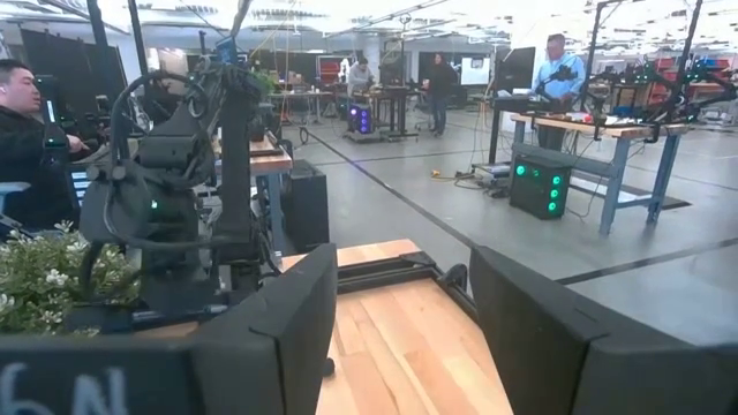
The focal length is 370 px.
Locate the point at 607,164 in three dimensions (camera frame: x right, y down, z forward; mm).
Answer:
(1855, -309, 2856)

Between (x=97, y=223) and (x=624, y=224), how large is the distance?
3.604 meters

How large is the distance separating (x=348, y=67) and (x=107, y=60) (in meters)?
3.767

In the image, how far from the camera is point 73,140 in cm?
161.6

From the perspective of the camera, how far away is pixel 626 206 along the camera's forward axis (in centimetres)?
303.2

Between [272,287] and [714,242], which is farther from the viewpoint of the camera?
[714,242]

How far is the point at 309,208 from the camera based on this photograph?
2.449 m

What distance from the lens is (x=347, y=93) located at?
17.536 feet

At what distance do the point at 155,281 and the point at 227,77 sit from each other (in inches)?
12.52

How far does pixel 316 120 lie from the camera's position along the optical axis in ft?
17.945

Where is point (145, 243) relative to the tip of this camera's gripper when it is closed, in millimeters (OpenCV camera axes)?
(-237, 22, 268)

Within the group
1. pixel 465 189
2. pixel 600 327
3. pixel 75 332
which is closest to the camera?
pixel 600 327

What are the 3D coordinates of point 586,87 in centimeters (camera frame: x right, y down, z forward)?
(188.8, -101.1, 318.1)

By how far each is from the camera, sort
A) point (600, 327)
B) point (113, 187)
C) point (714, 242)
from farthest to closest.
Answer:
point (714, 242) → point (113, 187) → point (600, 327)

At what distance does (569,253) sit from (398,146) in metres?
3.250

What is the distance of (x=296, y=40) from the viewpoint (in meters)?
5.018

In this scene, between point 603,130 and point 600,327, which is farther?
point 603,130

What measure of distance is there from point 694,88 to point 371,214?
2.930 m

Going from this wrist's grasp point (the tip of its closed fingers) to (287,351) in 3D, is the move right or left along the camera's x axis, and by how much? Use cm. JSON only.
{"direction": "left", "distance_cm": 2.5}

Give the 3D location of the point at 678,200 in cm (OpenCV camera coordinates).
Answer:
(302.3, -4.0, 357.2)

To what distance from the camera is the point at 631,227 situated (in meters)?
3.004

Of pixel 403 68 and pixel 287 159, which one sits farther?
pixel 403 68

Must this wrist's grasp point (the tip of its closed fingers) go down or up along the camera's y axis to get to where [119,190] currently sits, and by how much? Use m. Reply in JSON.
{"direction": "up", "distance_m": 0.032}

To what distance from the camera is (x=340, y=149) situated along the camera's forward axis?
17.639 feet

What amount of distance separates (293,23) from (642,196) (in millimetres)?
4429

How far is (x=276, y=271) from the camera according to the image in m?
0.716

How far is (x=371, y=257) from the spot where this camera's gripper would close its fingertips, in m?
0.738
